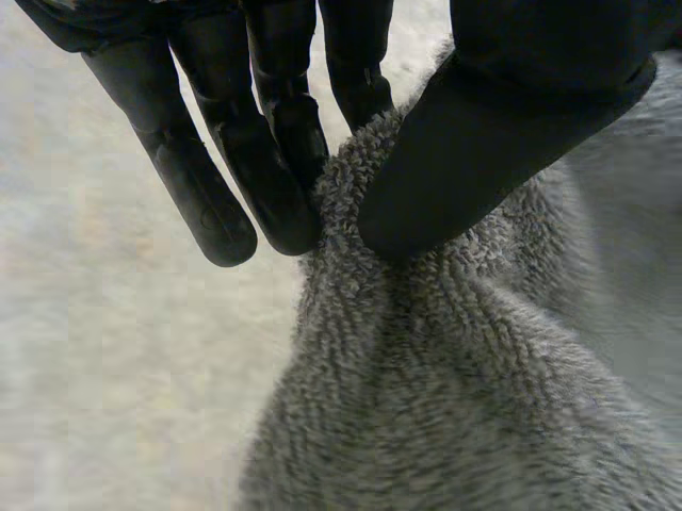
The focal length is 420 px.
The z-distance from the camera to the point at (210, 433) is 55.2 centimetres.
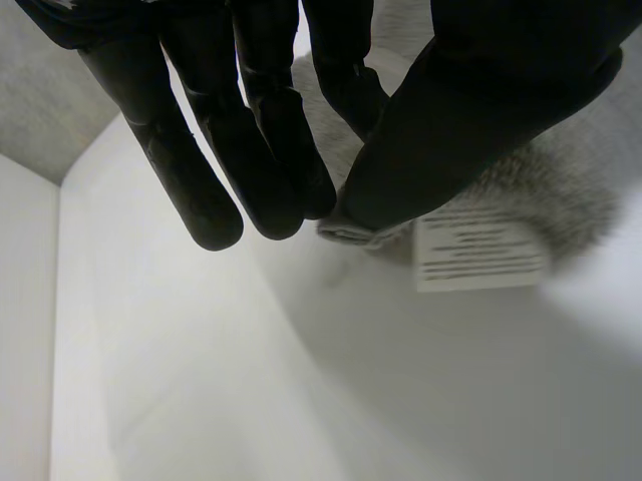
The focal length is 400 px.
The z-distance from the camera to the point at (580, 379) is 13.4 centimetres.
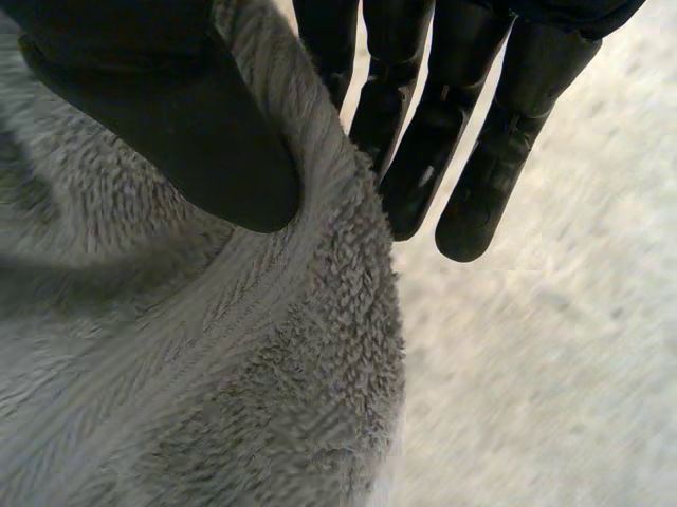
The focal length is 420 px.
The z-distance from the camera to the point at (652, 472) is 46.5 centimetres.
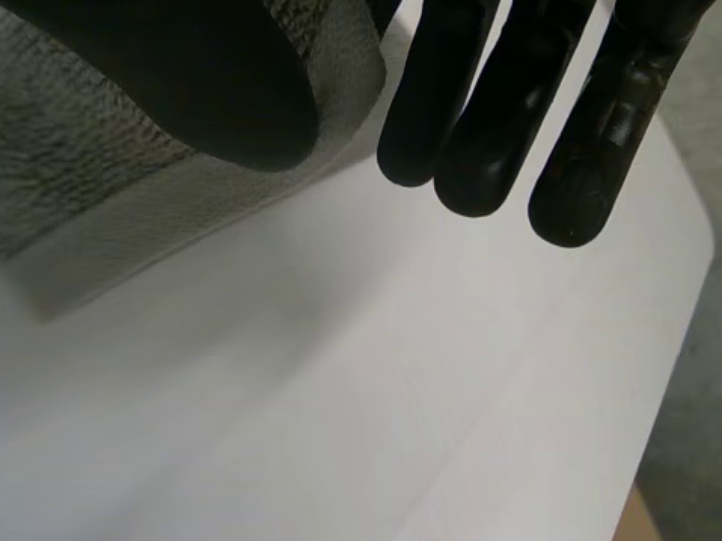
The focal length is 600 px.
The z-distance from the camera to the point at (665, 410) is 83.4 centimetres.
